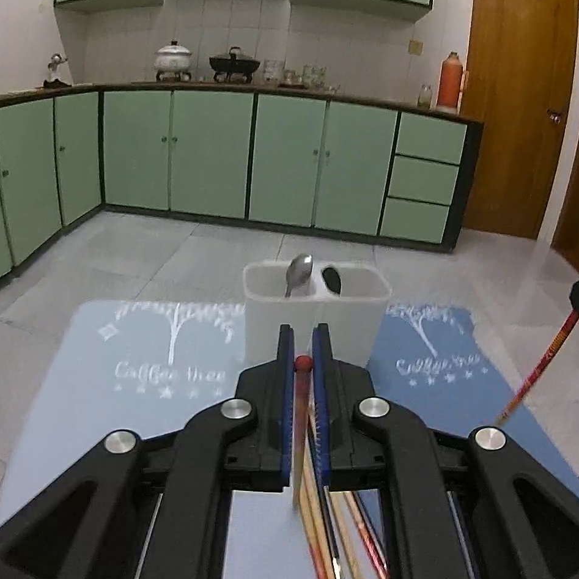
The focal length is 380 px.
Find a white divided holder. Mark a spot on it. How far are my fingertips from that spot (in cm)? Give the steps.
Where the fingertips would meet: pixel (301, 336), depth ≈ 13.1 cm
White divided holder: pixel (354, 314), depth ≈ 37.3 cm
Forward = object depth - fingertip depth = 37.3 - 13.1 = 24.2 cm
Right of the fingertips ≈ 5.4 cm
Down from the fingertips ≈ 4.2 cm
Total distance = √(forward² + right² + down²) = √(24.2² + 5.4² + 4.2²) = 25.1 cm
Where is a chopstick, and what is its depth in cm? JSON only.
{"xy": [375, 554], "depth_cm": 21.7}
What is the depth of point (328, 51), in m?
2.18
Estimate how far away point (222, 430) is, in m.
0.07
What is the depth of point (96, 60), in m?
2.27
